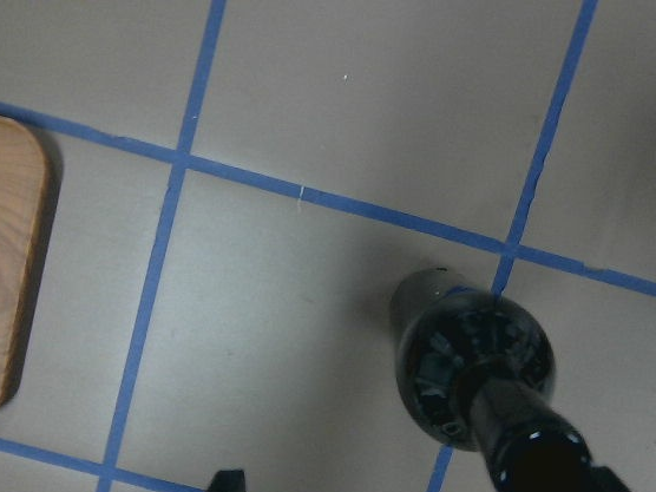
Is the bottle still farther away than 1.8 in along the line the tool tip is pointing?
Yes
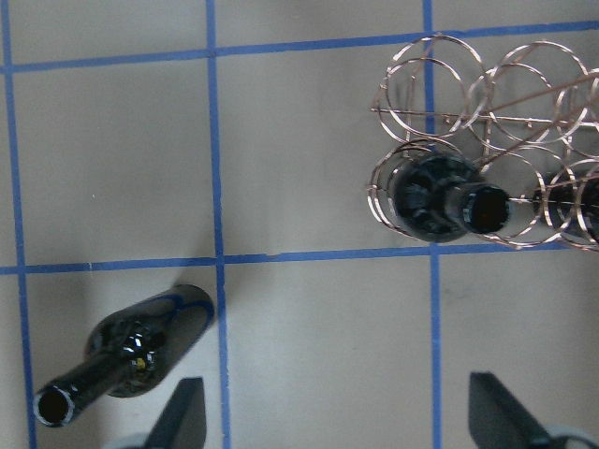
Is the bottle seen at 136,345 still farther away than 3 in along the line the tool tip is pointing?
Yes
